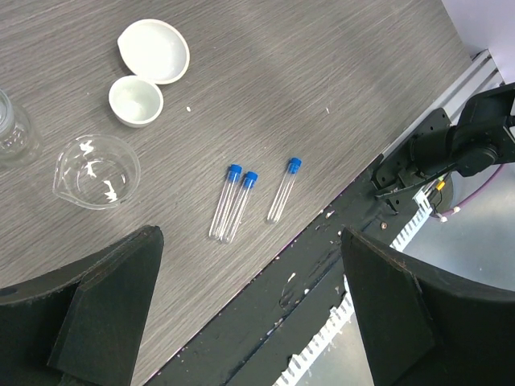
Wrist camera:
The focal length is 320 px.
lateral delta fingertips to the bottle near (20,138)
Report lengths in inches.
6.4 inches to the left

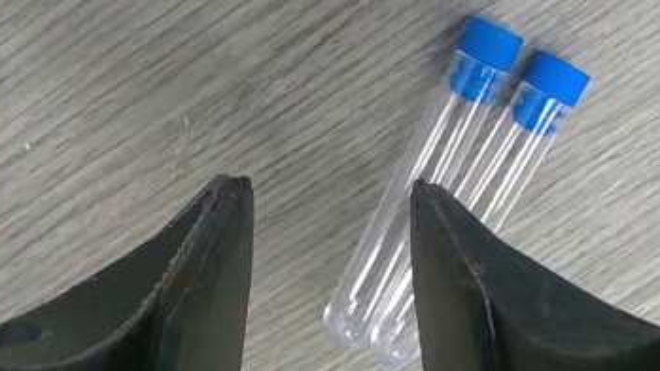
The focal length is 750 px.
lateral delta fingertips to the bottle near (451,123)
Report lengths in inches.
1.1 inches to the right

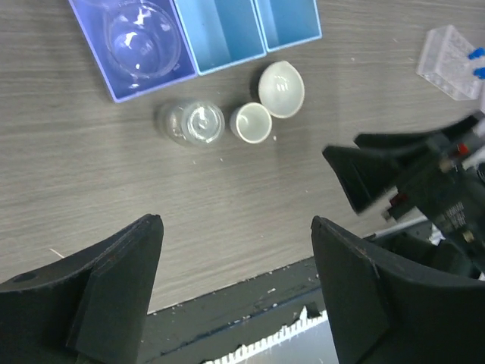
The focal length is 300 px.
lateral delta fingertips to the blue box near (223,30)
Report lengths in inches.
0.7 inches to the left

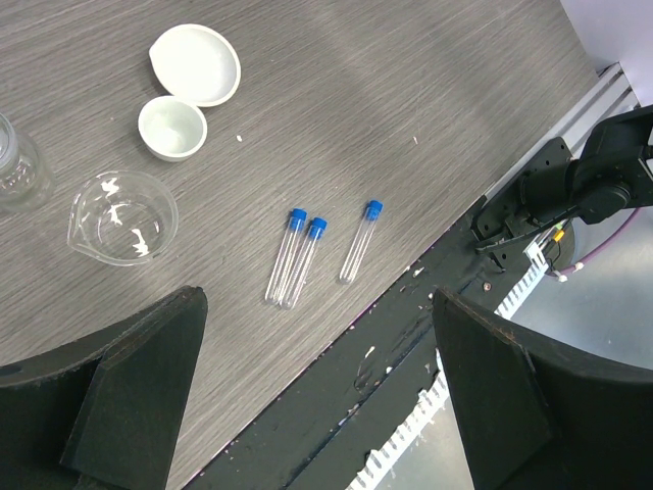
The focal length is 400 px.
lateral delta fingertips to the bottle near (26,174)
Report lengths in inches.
6.4 inches to the left

